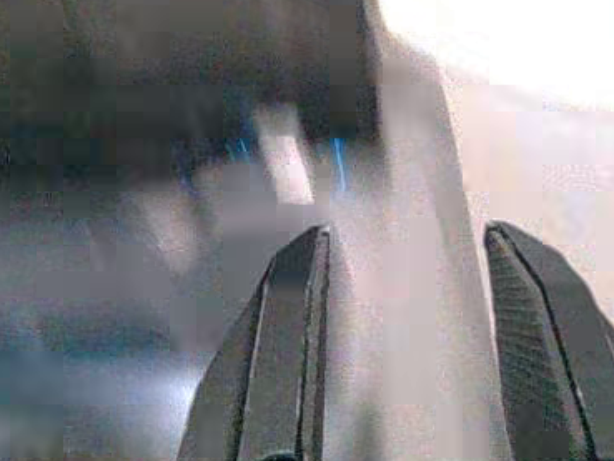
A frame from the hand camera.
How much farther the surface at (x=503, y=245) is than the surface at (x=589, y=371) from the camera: 0.026 m.
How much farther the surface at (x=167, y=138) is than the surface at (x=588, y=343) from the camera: 0.176 m.
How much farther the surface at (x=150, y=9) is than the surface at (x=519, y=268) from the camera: 0.143 m.
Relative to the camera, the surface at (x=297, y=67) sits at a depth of 0.235 m.
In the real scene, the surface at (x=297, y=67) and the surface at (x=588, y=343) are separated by 0.175 m, point to point.
